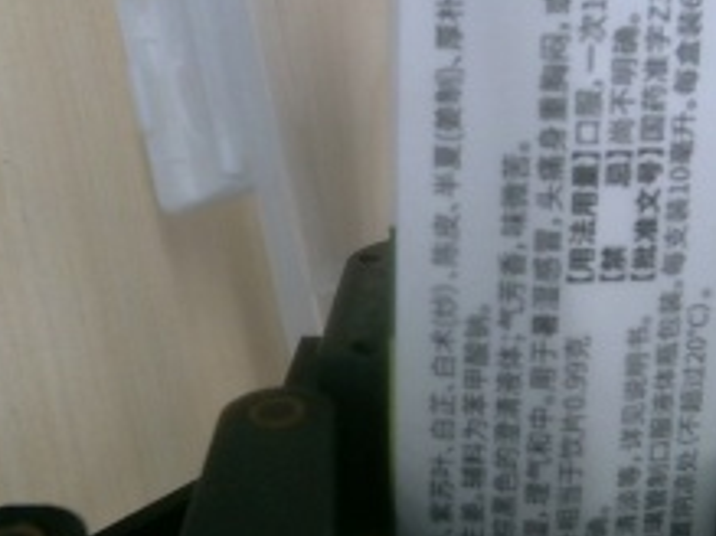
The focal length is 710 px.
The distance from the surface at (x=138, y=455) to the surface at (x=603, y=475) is 24 centimetres.
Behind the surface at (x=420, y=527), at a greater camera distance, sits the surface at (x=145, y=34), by 13 centimetres.
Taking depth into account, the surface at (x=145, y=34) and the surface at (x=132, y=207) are 8 centimetres apart.
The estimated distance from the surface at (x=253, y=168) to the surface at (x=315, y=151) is 10 centimetres.
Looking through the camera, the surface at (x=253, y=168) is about 17 centimetres away.
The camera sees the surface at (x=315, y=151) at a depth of 27 centimetres.
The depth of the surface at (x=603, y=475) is 6 centimetres.
